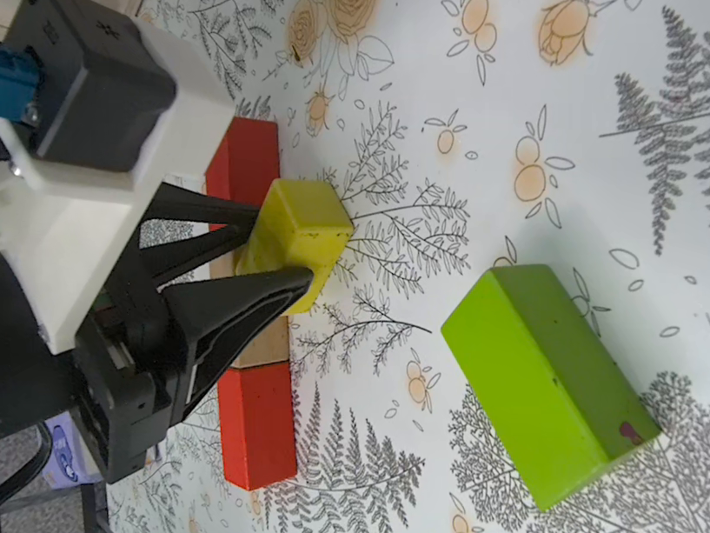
(1) Does the green block seen at 553,392 measure less than 21mm from side to side?
1) No
2) Yes
Solution: 1
(2) For this image, determine the depth of the green block seen at 553,392.
1) 159mm
2) 41mm
3) 80mm
Solution: 1
(3) Give me the depth of the yellow block seen at 305,231.
1) 132mm
2) 69mm
3) 255mm
Solution: 3
(4) Compute the real length of the green block seen at 553,392.
1) 61mm
2) 34mm
Solution: 1
(5) What distance is the red block seen at 244,157 from the camera at?
1) 197mm
2) 296mm
Solution: 2
